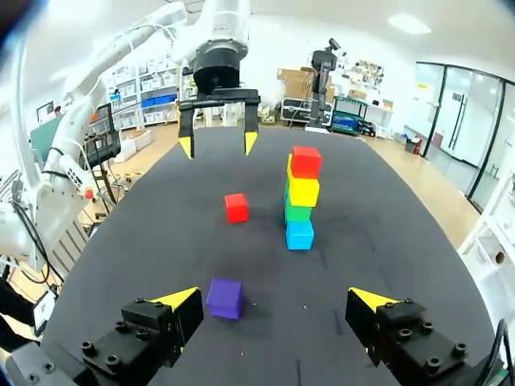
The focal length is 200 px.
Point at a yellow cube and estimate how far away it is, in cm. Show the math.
Location: (304, 190)
Opposite edges: (289, 180), (317, 180)
Size in the image = 317 - 289 = 28 px
Actual size ~ 3.4 cm
Depth = focal length * actual size / size in the image = 200 * 3.4 / 28 = 24.3 cm
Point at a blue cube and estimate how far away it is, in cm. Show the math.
Location: (299, 231)
Opposite edges: (286, 235), (314, 235)
Size in the image = 314 - 286 = 28 px
Actual size ~ 3.5 cm
Depth = focal length * actual size / size in the image = 200 * 3.5 / 28 = 25.0 cm
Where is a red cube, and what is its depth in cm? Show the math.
Location: (236, 203)
Opposite edges: (235, 194), (238, 222)
Size in the image = sqrt((238 - 235)**2 + (222 - 194)**2) = 28 px
Actual size ~ 4.1 cm
Depth = focal length * actual size / size in the image = 200 * 4.1 / 28 = 29.3 cm
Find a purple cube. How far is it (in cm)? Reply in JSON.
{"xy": [223, 301], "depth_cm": 17.0}
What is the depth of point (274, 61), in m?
3.135
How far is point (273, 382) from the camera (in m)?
0.138
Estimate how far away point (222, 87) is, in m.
0.254
